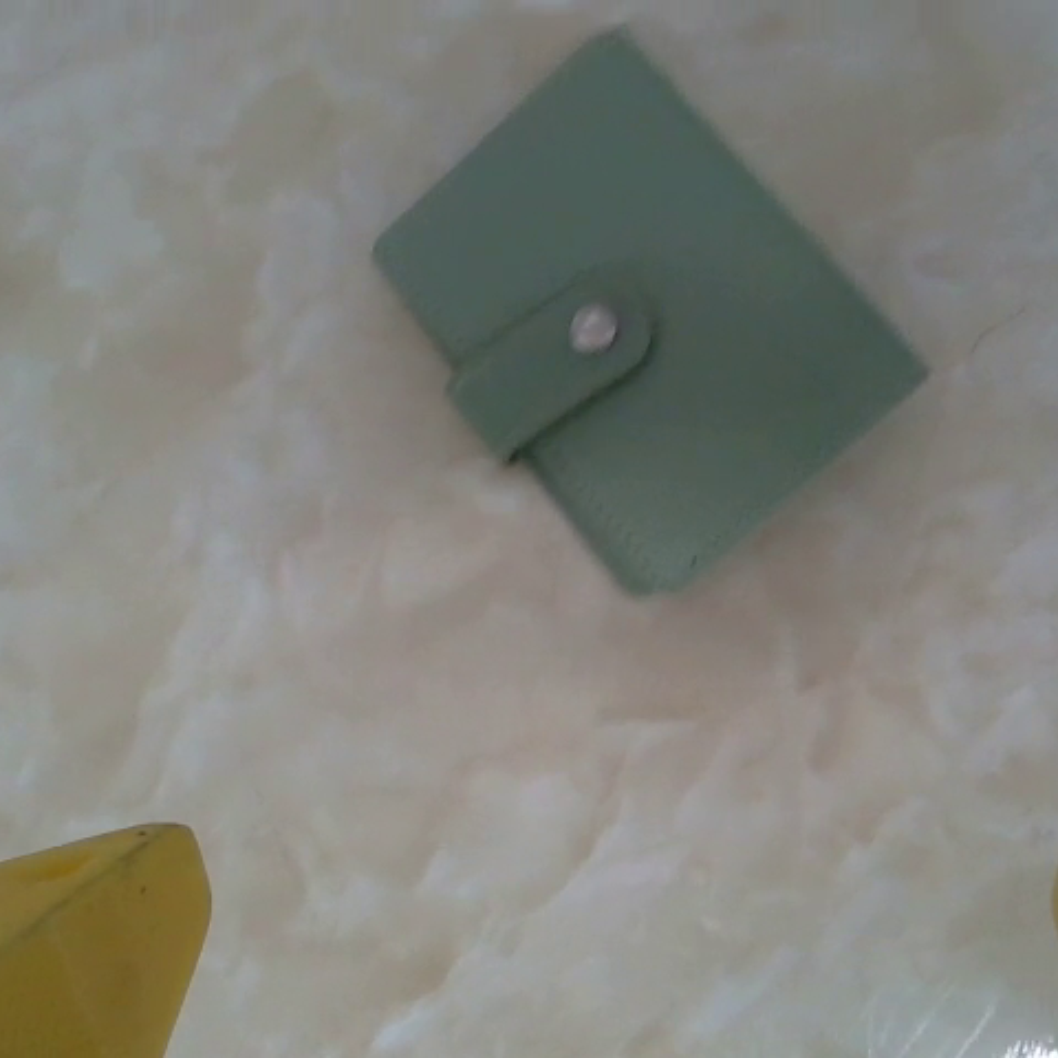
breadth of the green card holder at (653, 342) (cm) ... 10.5
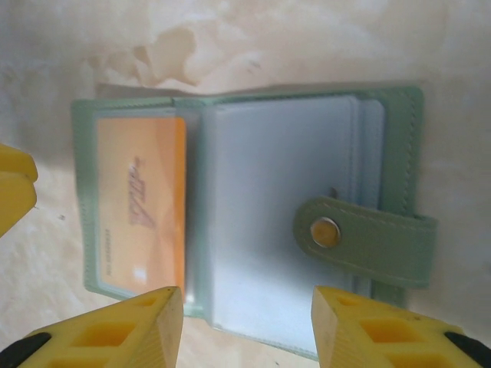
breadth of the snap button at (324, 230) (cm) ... 1.1
